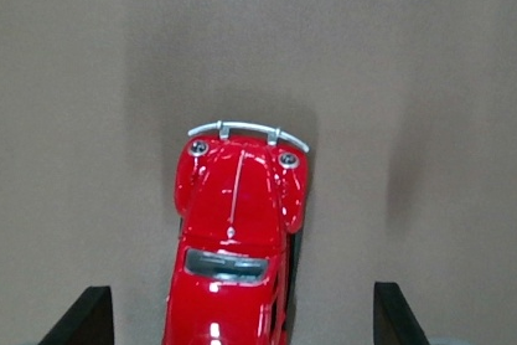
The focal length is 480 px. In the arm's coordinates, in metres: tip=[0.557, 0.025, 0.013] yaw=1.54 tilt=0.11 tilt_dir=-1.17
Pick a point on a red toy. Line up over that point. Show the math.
Red toy: pixel (239, 179)
Where the gripper would land: (245, 297)
Offset right in the image ≈ 0.000 m
Offset up in the image ≈ 0.042 m
Image right, in the arm's axes = (cos(yaw), sin(yaw)) = (cos(1.54), sin(1.54)) = (0.031, 1.000)
Image up, in the arm's axes = (-sin(yaw), cos(yaw)) = (-1.000, 0.031)
Move = offset right · image right + offset up · image up = 0.000 · (0.031, 1.000) + 0.042 · (-1.000, 0.031) = (-0.042, 0.001) m
Goal = tip + move = (0.557, 0.025) + (-0.042, 0.001) = (0.515, 0.026) m
Length of the move = √((-0.042)² + 0.001²) = 0.042 m
Lined up before the move (within 0.02 m)? 0.042 ≥ 0.02, so no
